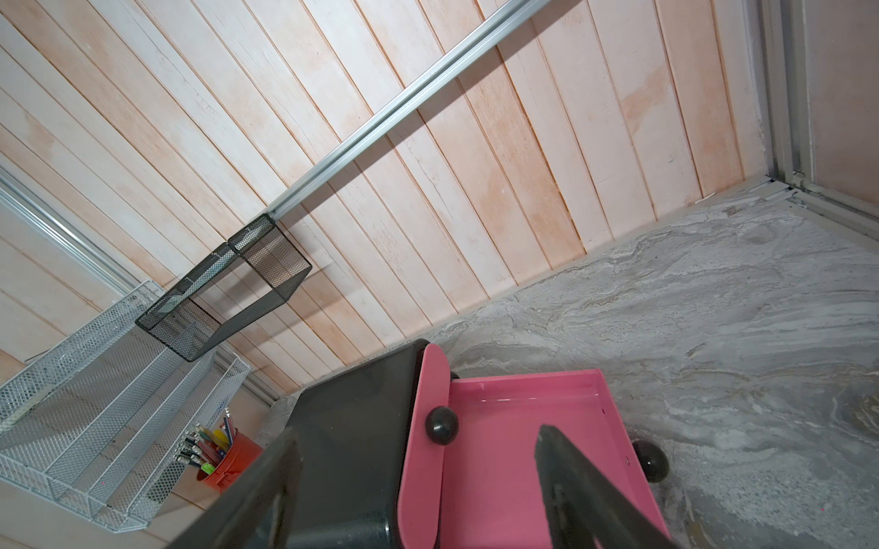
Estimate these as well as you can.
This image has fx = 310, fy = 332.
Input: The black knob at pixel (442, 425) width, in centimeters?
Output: Probably around 3.0 cm.
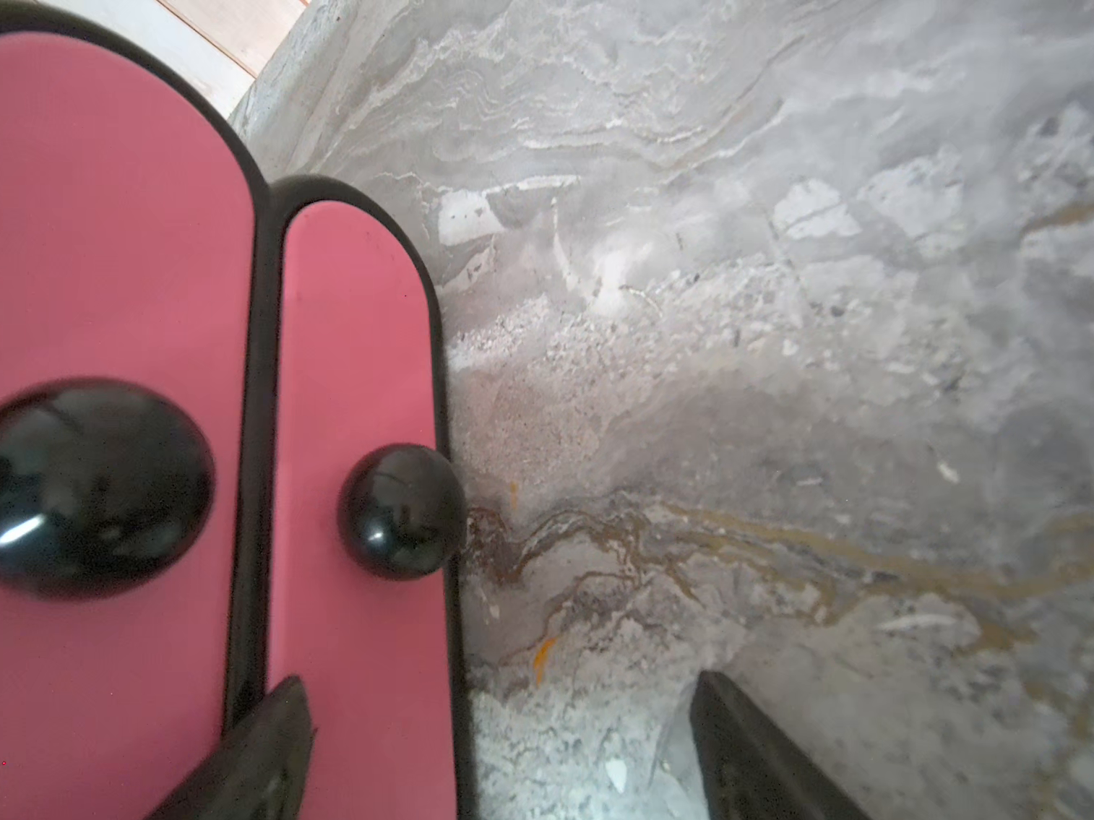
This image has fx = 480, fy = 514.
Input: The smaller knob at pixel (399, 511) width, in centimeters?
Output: Probably around 2.9 cm.
